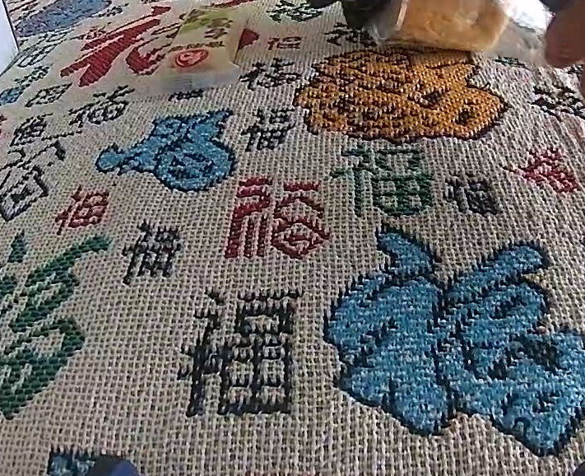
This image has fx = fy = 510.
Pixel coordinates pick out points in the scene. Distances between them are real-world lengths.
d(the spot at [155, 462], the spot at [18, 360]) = 0.058 m
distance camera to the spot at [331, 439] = 0.110 m
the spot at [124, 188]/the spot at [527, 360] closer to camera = the spot at [527, 360]
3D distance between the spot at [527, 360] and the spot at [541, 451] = 0.026 m
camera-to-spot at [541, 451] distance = 0.101 m
